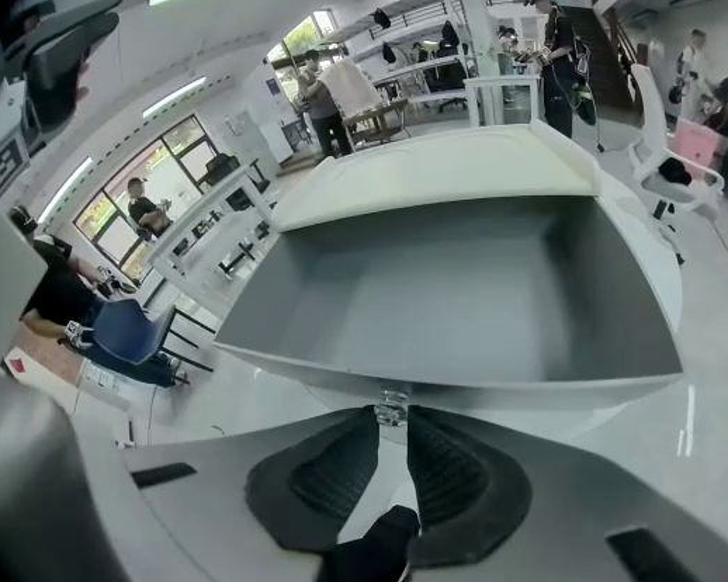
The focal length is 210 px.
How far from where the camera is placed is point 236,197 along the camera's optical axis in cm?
247.7

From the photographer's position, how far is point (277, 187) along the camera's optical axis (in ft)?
13.46

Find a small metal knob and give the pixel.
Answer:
[391,406]

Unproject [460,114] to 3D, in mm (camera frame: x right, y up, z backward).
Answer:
(1288, 2572, -2374)

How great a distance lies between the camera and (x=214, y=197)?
2.503 feet

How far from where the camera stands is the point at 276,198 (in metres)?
3.52

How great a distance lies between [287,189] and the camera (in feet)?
11.94

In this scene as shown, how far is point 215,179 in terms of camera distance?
250.4 centimetres

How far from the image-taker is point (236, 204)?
240.7 centimetres

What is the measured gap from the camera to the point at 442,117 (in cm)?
253.1
